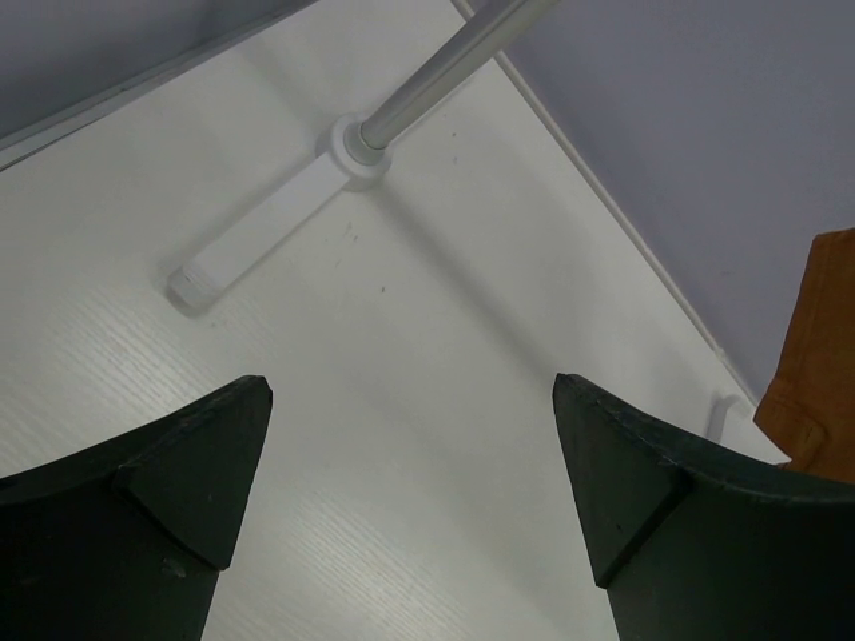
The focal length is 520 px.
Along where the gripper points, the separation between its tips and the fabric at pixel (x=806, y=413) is 11.7 cm.
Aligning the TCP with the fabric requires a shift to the right.
